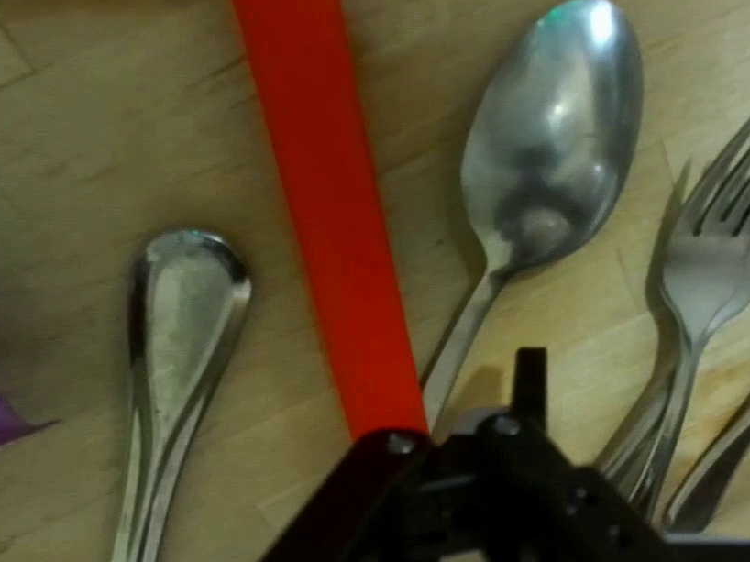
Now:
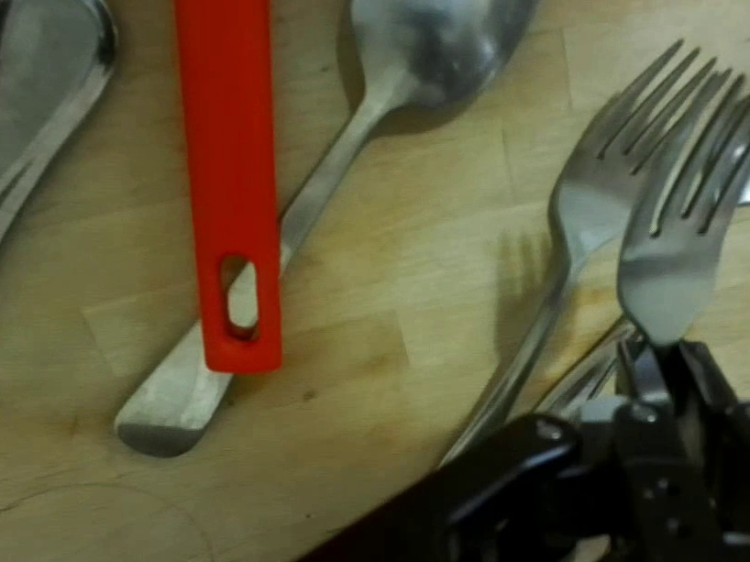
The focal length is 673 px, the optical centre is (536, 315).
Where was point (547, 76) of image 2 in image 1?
[654, 189]
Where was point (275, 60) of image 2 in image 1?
[392, 247]
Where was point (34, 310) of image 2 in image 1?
[215, 517]
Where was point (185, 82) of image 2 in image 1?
[319, 299]
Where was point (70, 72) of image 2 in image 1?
[210, 318]
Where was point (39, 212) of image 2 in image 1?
[204, 434]
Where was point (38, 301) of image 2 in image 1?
[217, 508]
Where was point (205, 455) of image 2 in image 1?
out of view
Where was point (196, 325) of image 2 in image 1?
hidden
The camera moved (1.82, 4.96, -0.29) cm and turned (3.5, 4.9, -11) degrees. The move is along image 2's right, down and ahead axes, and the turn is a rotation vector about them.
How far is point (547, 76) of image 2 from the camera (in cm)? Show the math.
In image 1: (654, 189)
Lens distortion: small
Corrected for the turn = (654, 189) rotated by (-3.5, -4.9, 11) degrees = (612, 251)
Disparity in y = 251 - 76 = 175 px
Pixels from centre = 251 - 315 = -64 px
Depth = (focal length * move down - pixels from centre * move ahead) / disparity = (673 * 4.96 - (-64) * (-0.29)) / 175 = (3338.08 - 18.56) / 175 = 3319.52 / 175 = 19.0 cm
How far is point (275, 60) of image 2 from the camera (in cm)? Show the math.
In image 1: (392, 247)
Lens distortion: small
Corrected for the turn = (392, 247) rotated by (-3.5, -4.9, 11) degrees = (344, 255)
Disparity in y = 255 - 60 = 195 px
Pixels from centre = 255 - 315 = -60 px
Depth = (focal length * move down - pixels from centre * move ahead) / disparity = (673 * 4.96 - (-60) * (-0.29)) / 195 = (3338.08 - 17.4) / 195 = 3320.68 / 195 = 17.0 cm
